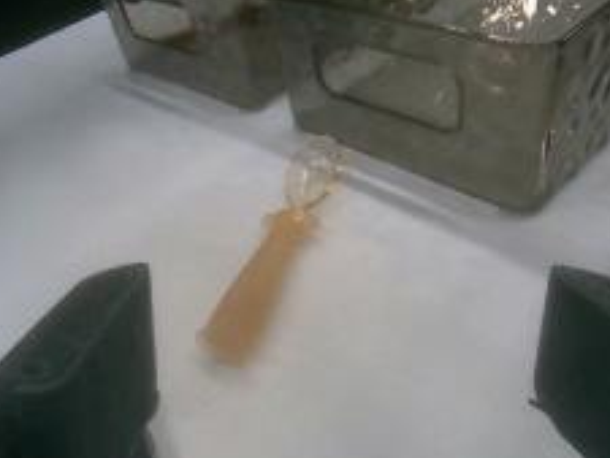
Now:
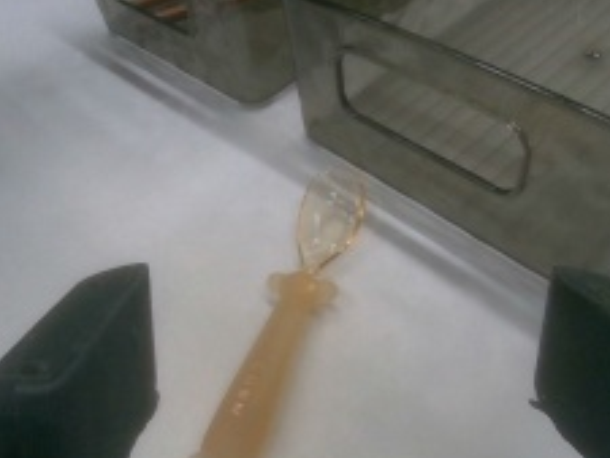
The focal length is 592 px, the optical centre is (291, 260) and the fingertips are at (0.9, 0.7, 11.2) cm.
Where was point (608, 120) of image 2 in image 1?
[513, 42]
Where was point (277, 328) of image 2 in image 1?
[268, 250]
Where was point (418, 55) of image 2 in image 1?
[375, 27]
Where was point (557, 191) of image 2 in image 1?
[487, 121]
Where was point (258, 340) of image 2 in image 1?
[254, 256]
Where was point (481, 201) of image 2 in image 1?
[434, 148]
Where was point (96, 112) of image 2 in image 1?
[115, 127]
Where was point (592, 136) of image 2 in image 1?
[504, 61]
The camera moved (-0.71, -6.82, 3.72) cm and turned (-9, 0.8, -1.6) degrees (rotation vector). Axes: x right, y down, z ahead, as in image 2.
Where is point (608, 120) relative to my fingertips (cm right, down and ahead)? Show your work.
Same point in image 1: (513, 42)
Lens distortion: small
Without the rotation = (513, 42) rotated by (9, -0.8, 1.6) degrees = (527, -63)
Shift in y = -63 - 120 = -183 px
Pixels from centre = -63 - 260 = -323 px
Depth = (focal length * move down - pixels from centre * move ahead) / shift = (592 * (-6.82) - (-323) * 3.72) / (-183) = (-4037.44 - (-1201.56)) / (-183) = -2835.88 / (-183) = 15.5 cm
Right of the camera = (x - centre x) * depth / focal length = (608 - 291) * 15.5 / 592 = 8.3 cm
Down from the camera = (y - centre y) * depth / focal length = (120 - 260) * 15.5 / 592 = -3.7 cm
From the fingertips = (right, down, depth) - fingertips = (8.3, -3.7, 15.5) - (0.9, 0.7, 11.2) = (7.4, -4.4, 4.3) cm
Between the fingers? no
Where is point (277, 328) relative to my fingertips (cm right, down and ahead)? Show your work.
Same point in image 1: (268, 250)
Lens distortion: small
Without the rotation = (268, 250) rotated by (9, -0.8, 1.6) degrees = (261, 155)
Shift in y = 155 - 328 = -173 px
Pixels from centre = 155 - 260 = -105 px
Depth = (focal length * move down - pixels from centre * move ahead) / shift = (592 * (-6.82) - (-105) * 3.72) / (-173) = (-4037.44 - (-390.6)) / (-173) = -3646.84 / (-173) = 21.1 cm
Right of the camera = (x - centre x) * depth / focal length = (277 - 291) * 21.1 / 592 = -0.5 cm
Down from the camera = (y - centre y) * depth / focal length = (328 - 260) * 21.1 / 592 = 2.4 cm
From the fingertips = (right, down, depth) - fingertips = (-0.5, 2.4, 21.1) - (0.9, 0.7, 11.2) = (-1.4, 1.7, 9.9) cm
Between the fingers? no
